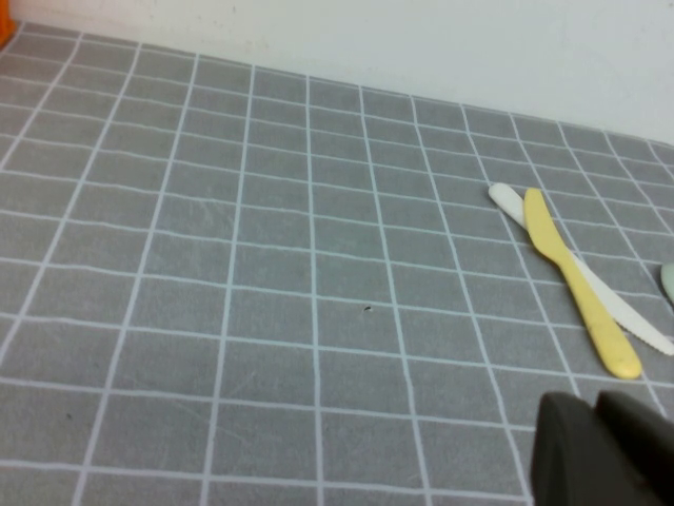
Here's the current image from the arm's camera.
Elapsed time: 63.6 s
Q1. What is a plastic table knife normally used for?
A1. It is normally used for cutting or spreading food.

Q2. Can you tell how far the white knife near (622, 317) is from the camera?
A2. 41.8 cm.

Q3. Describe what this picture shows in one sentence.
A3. A yellow knife lies across a white one on a grey surface with a grid of white lines, with part of a dark gripper at the lower right.

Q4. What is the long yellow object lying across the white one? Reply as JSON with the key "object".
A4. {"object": "knife"}

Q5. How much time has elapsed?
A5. 63.6 seconds

